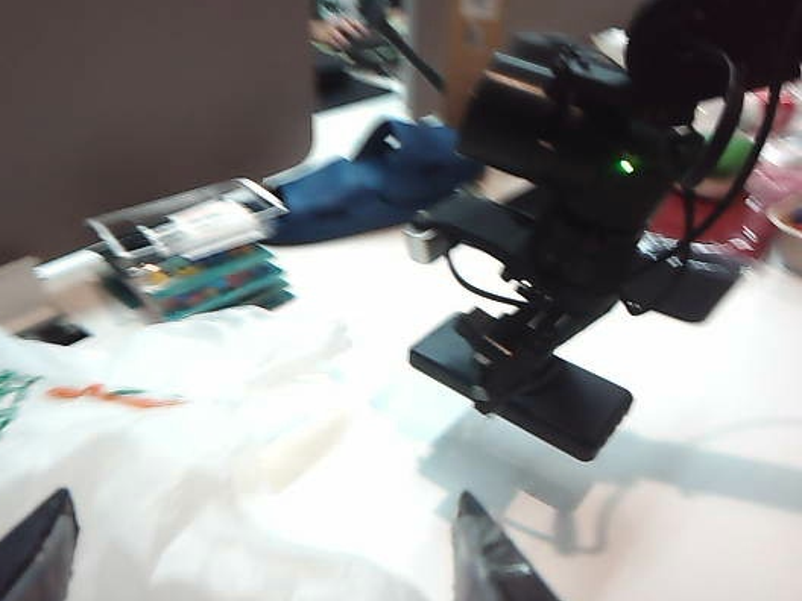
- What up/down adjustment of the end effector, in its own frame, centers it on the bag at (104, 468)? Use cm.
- The gripper's vertical error to the bag at (104, 468), expressed in its own frame, is 13.9 cm down.
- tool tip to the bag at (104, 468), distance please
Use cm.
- Distance from the claw tips to the bag at (104, 468) is estimated at 21.2 cm.
